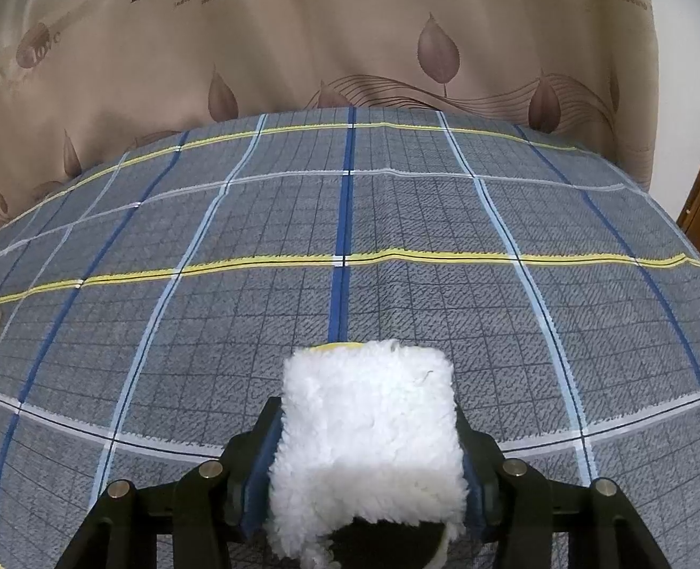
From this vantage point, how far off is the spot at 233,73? 32.3 centimeters
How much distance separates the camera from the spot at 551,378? 12.1 centimeters
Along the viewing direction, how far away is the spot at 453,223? 20.6 centimeters
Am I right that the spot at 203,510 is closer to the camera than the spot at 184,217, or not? yes
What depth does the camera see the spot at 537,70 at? 30.8 centimeters
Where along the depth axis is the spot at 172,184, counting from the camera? 28.6 centimeters
